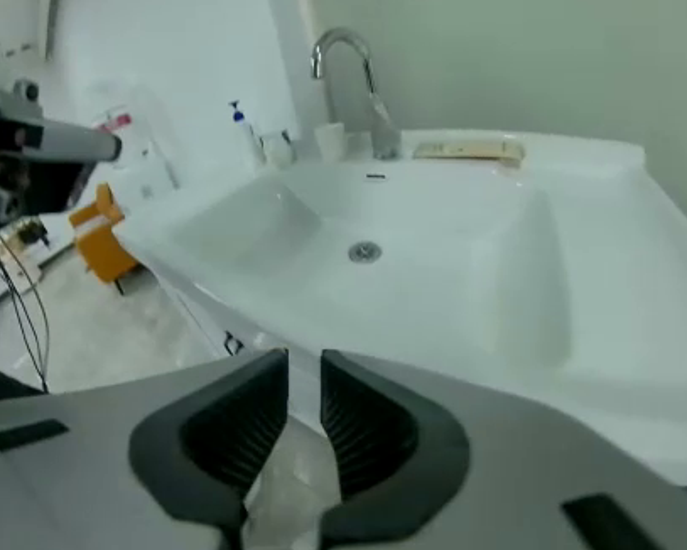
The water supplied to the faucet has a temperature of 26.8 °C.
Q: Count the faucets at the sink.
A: One faucet.
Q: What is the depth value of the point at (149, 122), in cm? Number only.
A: 96.6
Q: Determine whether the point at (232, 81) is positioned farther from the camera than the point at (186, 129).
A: No
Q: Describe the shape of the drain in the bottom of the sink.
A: The drain is round.
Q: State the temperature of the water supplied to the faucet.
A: The water supplied to the faucet is at 26.8 °C.
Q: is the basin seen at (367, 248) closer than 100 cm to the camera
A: Yes
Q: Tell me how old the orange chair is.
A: The photo doesn't show how old the orange chair is, so I can't tell.
